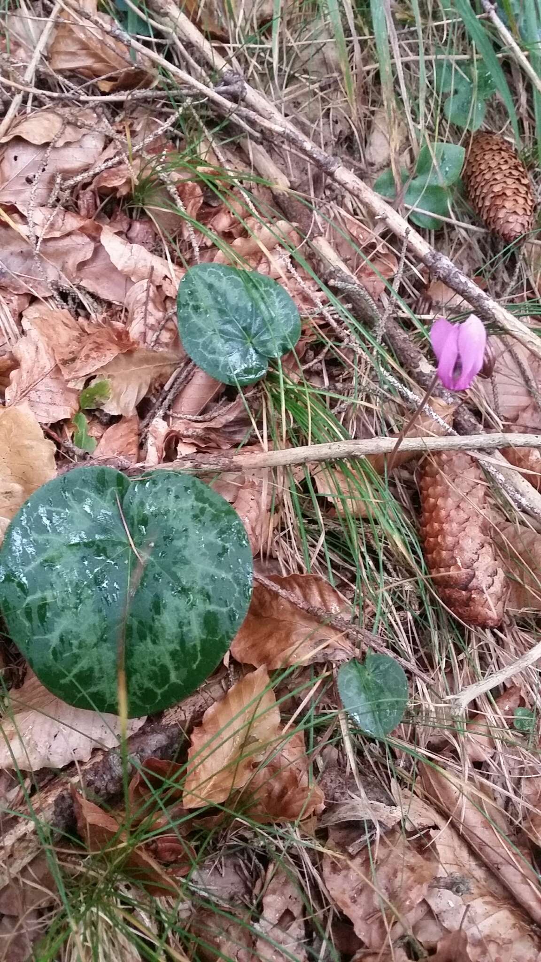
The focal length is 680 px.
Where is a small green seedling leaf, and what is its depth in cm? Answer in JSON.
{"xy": [235, 321], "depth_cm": 45.3}
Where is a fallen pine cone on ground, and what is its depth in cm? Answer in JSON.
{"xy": [460, 538], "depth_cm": 44.1}
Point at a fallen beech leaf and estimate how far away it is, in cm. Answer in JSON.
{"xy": [231, 740], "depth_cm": 38.7}
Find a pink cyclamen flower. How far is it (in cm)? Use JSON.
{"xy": [458, 350], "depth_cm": 35.7}
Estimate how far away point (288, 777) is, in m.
0.385
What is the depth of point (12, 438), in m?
0.402
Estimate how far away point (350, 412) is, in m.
0.484
